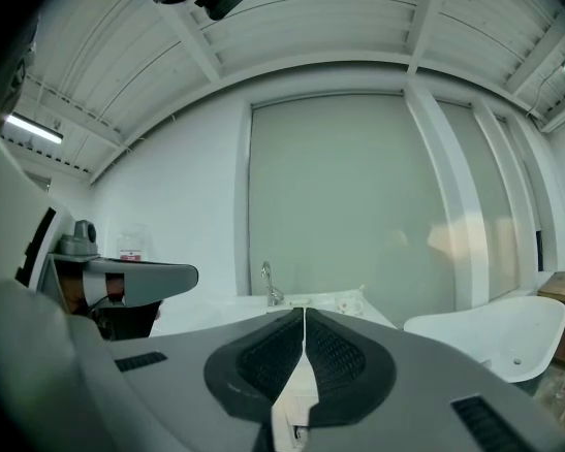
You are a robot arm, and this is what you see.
Prompt: distance from camera to the cup at 348,299? Tell me briefly.
Response: I'd estimate 748 mm.

Prompt: Report the depth value at the surface at 340,212. Tell me briefly.
Response: Close to 1011 mm.

Prompt: In this photo, does the surface at 331,138 lie less than 2000 mm from the point the shot was taken from? Write 1 for yes and 0 for no.
Response: 1

Prompt: Tell me the distance between the camera and the surface at 431,129. Tell me briefly.
Response: I'd estimate 827 mm.

Prompt: distance between the surface at 419,258 and the cup at 348,299? Tell me briefly.
Response: My estimate is 618 mm.

Prompt: how far apart the surface at 331,138 and the surface at 197,189
Tell me briefly.
Response: Roughly 1122 mm.

Prompt: Distance of the surface at 419,258 from the lens? Tell me briefly.
Response: The depth is 820 mm.

